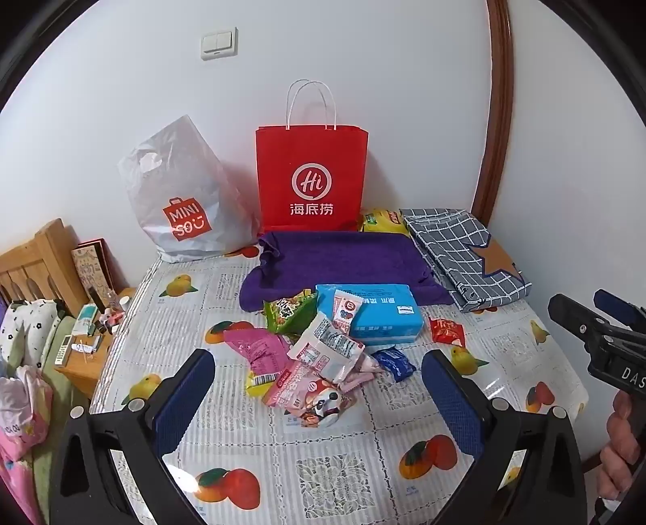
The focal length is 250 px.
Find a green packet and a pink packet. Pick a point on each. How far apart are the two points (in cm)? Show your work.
Green packet: at (292, 314), depth ≈ 31.3 cm
Pink packet: at (267, 354), depth ≈ 28.6 cm
Difference across the image ≈ 5.4 cm
Depth difference = 31.3 - 28.6 = 2.7 cm
Distance = sqrt(difference across the image^2 + depth difference^2) = sqrt(5.4^2 + 2.7^2) = 6.0 cm
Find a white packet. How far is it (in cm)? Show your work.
Position in the image: (324, 349)
Edge pixels: (303, 332), (352, 369)
Span in the image = sqrt((352 - 303)^2 + (369 - 332)^2) = 61 px
Actual span ≈ 7.4 cm
Depth = focal length * actual span / span in the image = 250 * 7.4 / 61 = 30.3 cm
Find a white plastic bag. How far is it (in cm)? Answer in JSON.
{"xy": [185, 201], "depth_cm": 42.4}
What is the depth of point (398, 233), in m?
0.575
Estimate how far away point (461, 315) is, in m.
0.418
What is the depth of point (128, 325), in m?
0.364
